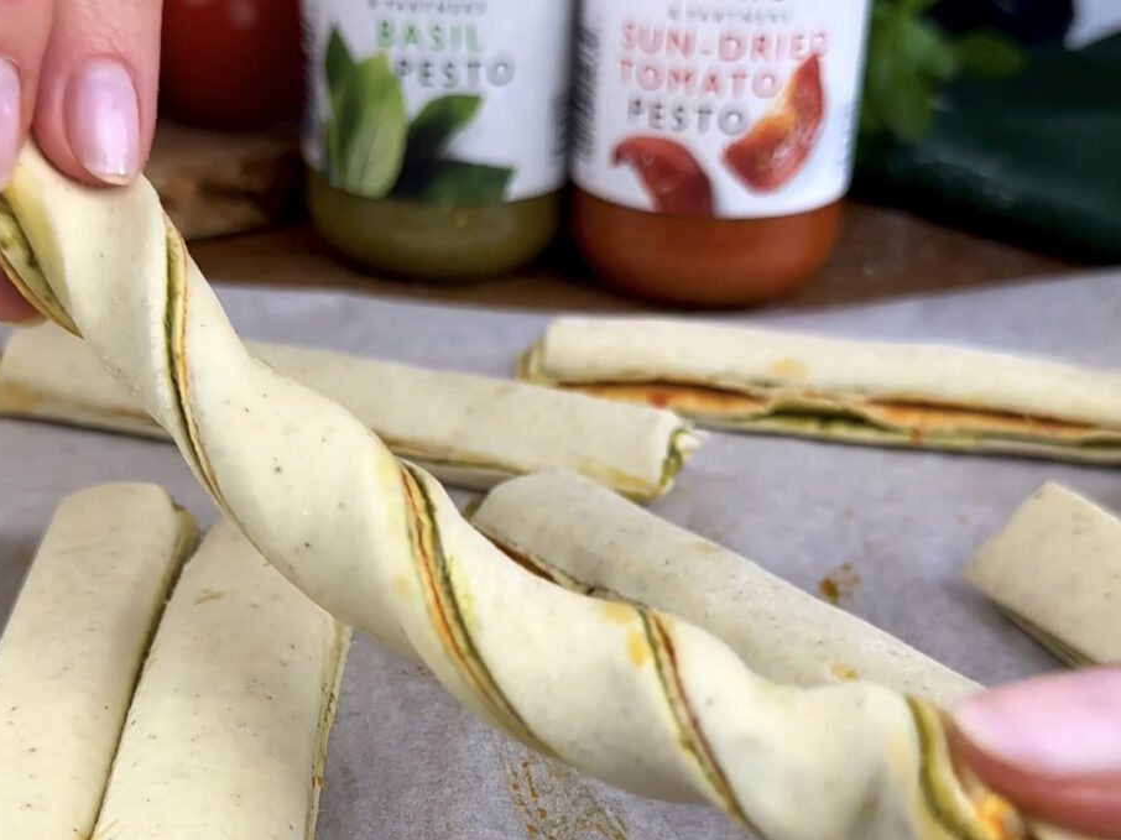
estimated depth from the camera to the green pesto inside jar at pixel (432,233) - 49.8 cm
